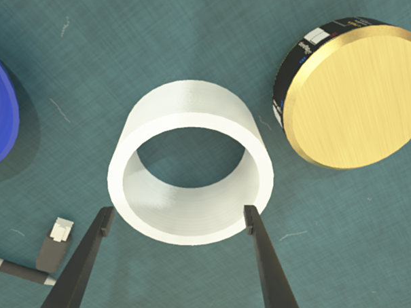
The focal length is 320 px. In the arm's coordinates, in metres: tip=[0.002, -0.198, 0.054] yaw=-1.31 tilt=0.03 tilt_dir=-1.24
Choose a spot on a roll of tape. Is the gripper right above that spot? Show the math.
Roll of tape: pixel (188, 205)
Spot straight below the gripper: (182, 127)
Error right in the picture ~ 0.003 m
Error up in the picture ~ -0.051 m
Picture right, in the arm's axes = (cos(yaw), sin(yaw)) = (cos(-1.31), sin(-1.31)) = (0.258, -0.966)
Picture up, in the arm's axes = (-sin(yaw), cos(yaw)) = (0.966, 0.258)
Move = error right * picture right + error up * picture up = 0.003 * (0.258, -0.966) + (-0.051) * (0.966, 0.258) = (-0.048, -0.016) m
Target = tip + move = (0.002, -0.198) + (-0.048, -0.016) = (-0.046, -0.214) m
Distance to move = sqrt((-0.048)**2 + (-0.016)**2) = 0.051 m
Lined up (within 0.02 m)? 0.051 >= 0.02, so no
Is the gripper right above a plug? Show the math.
Plug: pixel (54, 246)
Spot straight below the gripper: (182, 127)
Error right in the picture ~ -0.100 m
Error up in the picture ~ -0.095 m
Picture right, in the arm's axes = (cos(yaw), sin(yaw)) = (cos(-1.31), sin(-1.31)) = (0.258, -0.966)
Picture up, in the arm's axes = (-sin(yaw), cos(yaw)) = (0.966, 0.258)
Move = error right * picture right + error up * picture up = -0.100 * (0.258, -0.966) + (-0.095) * (0.966, 0.258) = (-0.118, 0.072) m
Target = tip + move = (0.002, -0.198) + (-0.118, 0.072) = (-0.116, -0.126) m
Distance to move = sqrt((-0.118)**2 + 0.072**2) = 0.138 m
Lined up (within 0.02 m)? 0.138 >= 0.02, so no
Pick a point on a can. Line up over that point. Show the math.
Can: pixel (354, 91)
Spot straight below the gripper: (182, 127)
Error right in the picture ~ 0.092 m
Error up in the picture ~ 0.037 m
Picture right, in the arm's axes = (cos(yaw), sin(yaw)) = (cos(-1.31), sin(-1.31)) = (0.258, -0.966)
Picture up, in the arm's axes = (-sin(yaw), cos(yaw)) = (0.966, 0.258)
Move = error right * picture right + error up * picture up = 0.092 * (0.258, -0.966) + 0.037 * (0.966, 0.258) = (0.059, -0.079) m
Target = tip + move = (0.002, -0.198) + (0.059, -0.079) = (0.061, -0.277) m
Distance to move = sqrt(0.059**2 + (-0.079)**2) = 0.099 m
Already lined up (within 0.02 m)? 0.099 >= 0.02, so no
